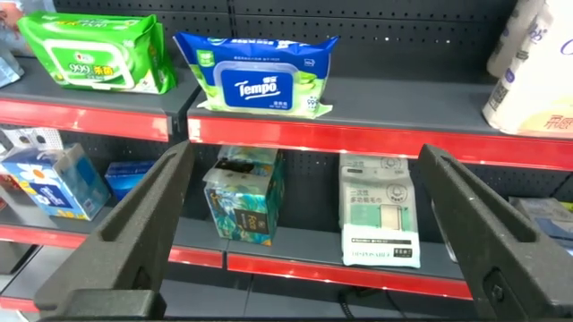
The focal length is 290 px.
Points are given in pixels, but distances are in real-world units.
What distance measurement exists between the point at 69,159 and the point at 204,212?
33.1cm

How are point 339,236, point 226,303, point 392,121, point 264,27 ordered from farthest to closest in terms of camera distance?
point 226,303, point 339,236, point 264,27, point 392,121

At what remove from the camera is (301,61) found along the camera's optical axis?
0.37m

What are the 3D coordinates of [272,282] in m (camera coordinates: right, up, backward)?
(-0.056, -0.388, -0.992)

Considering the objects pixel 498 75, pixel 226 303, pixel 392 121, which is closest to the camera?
pixel 392 121

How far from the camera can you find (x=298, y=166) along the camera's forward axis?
83.4cm

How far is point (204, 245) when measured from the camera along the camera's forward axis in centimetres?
69.7

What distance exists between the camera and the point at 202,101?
0.46 metres

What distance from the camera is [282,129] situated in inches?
16.53

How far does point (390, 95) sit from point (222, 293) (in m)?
0.82

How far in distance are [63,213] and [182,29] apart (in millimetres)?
547

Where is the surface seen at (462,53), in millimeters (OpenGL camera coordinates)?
(346, 227, -591)

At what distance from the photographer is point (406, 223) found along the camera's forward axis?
68.0 centimetres

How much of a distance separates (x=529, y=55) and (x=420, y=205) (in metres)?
0.51

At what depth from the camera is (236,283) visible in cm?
98.8

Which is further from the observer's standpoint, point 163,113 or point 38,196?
point 38,196

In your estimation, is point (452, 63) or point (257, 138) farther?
point (452, 63)

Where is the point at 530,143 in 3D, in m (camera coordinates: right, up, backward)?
(0.320, 0.031, -0.395)

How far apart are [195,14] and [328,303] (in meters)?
0.89

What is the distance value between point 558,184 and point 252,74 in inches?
34.48

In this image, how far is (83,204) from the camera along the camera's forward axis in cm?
71.5

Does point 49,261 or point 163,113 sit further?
point 49,261

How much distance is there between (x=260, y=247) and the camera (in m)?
0.70
